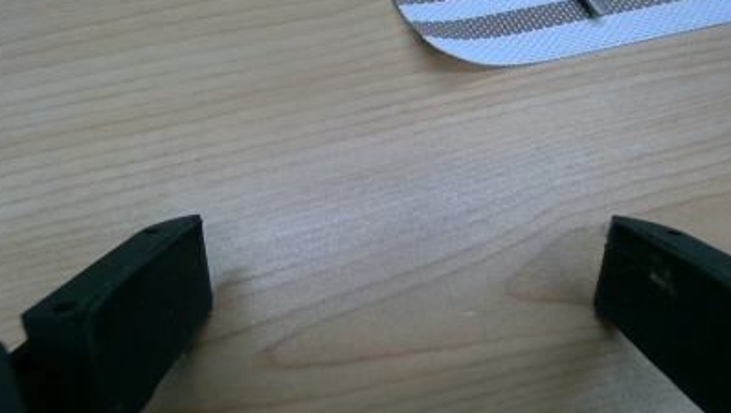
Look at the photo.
point 127,173 depth (from camera) (mm) ... 113
distance from point 232,318 to point 127,173 (mm) ... 54
Euclidean distance point 68,28 to point 314,256 (mm) ... 124
depth to point 68,28 (mm) ... 139
camera range to point 232,318 (mm) ... 96
